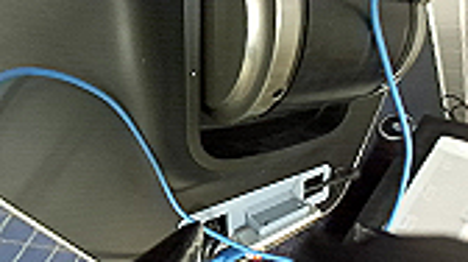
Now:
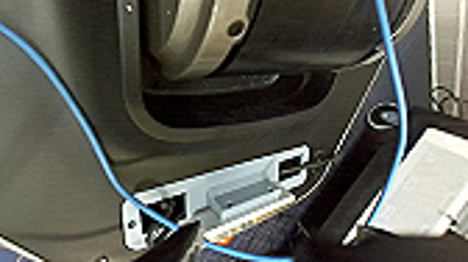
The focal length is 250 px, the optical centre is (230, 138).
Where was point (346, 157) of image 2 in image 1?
[364, 171]
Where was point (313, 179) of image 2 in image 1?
[335, 194]
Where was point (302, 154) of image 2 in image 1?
[323, 173]
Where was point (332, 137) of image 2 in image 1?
[350, 155]
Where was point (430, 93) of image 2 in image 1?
[441, 102]
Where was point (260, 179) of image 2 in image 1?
[287, 198]
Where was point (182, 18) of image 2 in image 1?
[240, 84]
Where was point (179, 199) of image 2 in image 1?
[221, 219]
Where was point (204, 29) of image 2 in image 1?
[257, 92]
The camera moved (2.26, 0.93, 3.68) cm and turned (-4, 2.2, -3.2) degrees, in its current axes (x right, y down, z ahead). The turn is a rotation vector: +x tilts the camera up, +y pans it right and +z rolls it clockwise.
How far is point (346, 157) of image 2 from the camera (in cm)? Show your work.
In image 1: (364, 171)
Lens distortion: small
Without the rotation = (364, 171) rotated by (4, -2.2, 3.2) degrees = (349, 160)
Parallax in x = 349 − 346 = 3 px, too small to triangulate
Estimated depth ≈ 112.2 cm
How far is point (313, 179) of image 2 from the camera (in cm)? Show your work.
In image 1: (335, 194)
Lens distortion: small
Without the rotation = (335, 194) rotated by (4, -2.2, 3.2) degrees = (320, 181)
Parallax in x = 320 − 313 = 7 px, too small to triangulate
Estimated depth ≈ 32.8 cm
